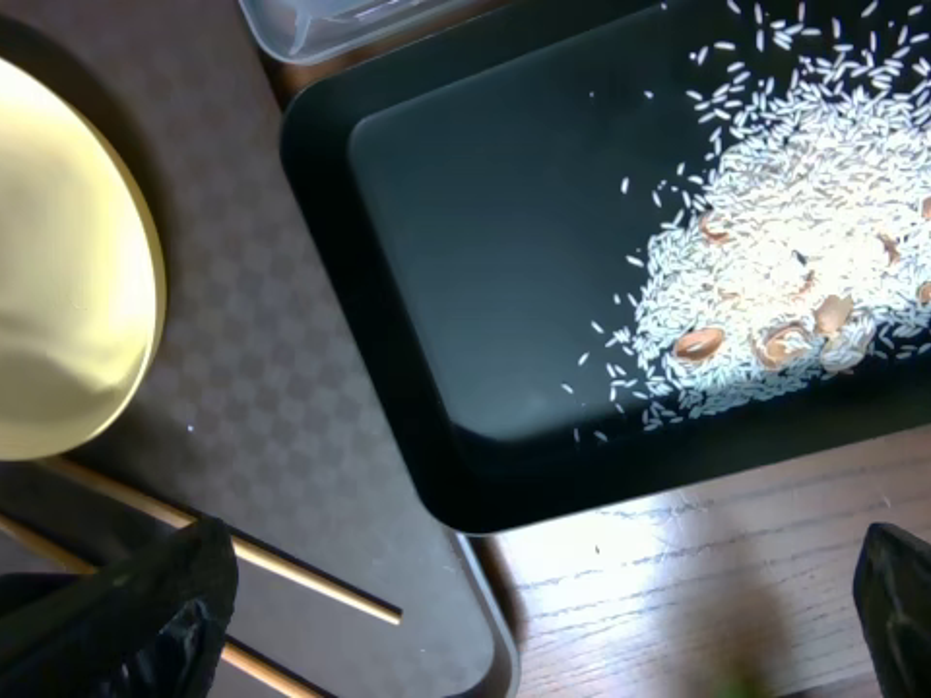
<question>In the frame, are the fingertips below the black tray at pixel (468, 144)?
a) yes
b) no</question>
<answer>a) yes</answer>
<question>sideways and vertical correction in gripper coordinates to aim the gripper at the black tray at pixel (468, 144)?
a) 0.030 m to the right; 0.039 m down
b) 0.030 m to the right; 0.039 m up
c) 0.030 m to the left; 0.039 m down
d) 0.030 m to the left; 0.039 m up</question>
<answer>d) 0.030 m to the left; 0.039 m up</answer>
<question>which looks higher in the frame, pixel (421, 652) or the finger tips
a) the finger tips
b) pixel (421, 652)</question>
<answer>a) the finger tips</answer>
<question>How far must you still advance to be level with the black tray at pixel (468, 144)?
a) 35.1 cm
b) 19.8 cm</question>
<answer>b) 19.8 cm</answer>
